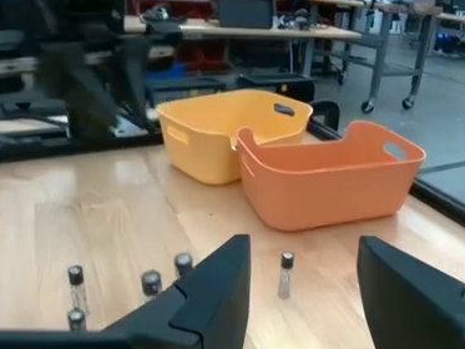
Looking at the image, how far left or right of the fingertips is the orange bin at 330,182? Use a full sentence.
The TCP must translate sideways to align with the orange bin at 330,182, by 53 mm to the right.
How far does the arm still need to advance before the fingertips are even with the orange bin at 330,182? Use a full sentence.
Along where the gripper points, the separation between its tips and the orange bin at 330,182 is 297 mm.
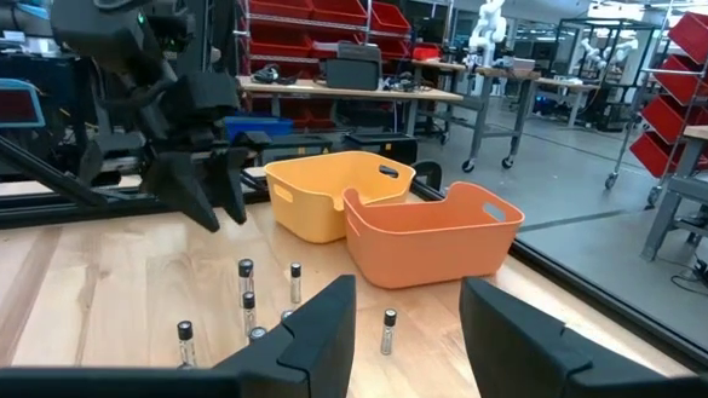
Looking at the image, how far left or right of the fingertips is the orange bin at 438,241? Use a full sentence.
The TCP must translate sideways to align with the orange bin at 438,241, by 59 mm to the right.
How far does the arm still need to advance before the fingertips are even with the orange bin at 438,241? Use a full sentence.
Along where the gripper points, the separation between its tips and the orange bin at 438,241 is 296 mm.
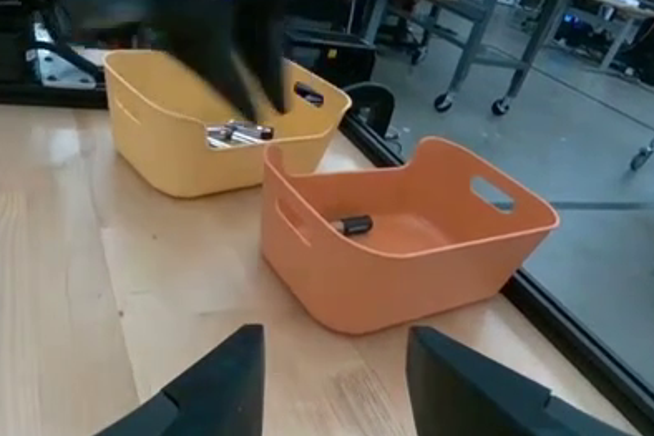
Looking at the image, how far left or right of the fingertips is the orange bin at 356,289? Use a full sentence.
The TCP must translate sideways to align with the orange bin at 356,289, by 31 mm to the right.
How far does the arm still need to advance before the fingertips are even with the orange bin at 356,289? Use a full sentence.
Along where the gripper points, the separation between its tips and the orange bin at 356,289 is 205 mm.
